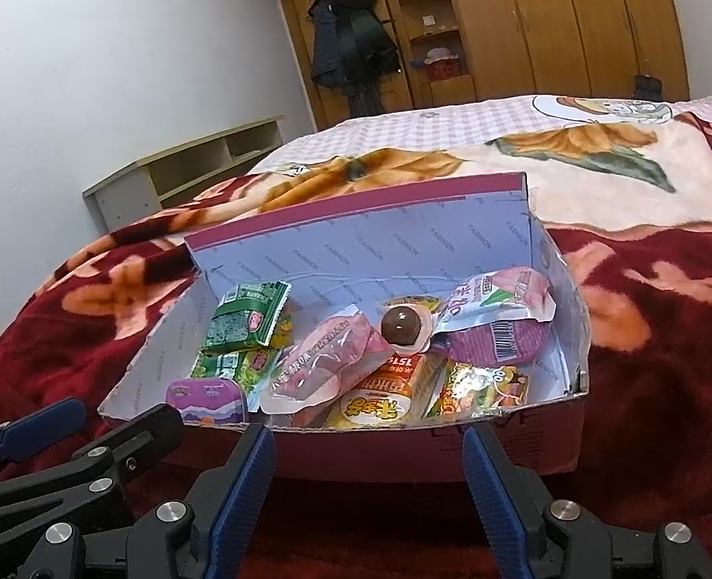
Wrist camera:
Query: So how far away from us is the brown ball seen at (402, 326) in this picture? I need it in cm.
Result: 23.6 cm.
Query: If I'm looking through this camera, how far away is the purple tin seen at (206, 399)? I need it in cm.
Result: 21.7 cm.
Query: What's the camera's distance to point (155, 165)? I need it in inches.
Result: 57.9 in.
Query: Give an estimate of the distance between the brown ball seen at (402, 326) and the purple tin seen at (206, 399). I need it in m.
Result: 0.122 m.
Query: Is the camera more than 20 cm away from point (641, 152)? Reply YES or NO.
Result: YES.
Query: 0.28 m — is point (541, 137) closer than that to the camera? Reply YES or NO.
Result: NO.
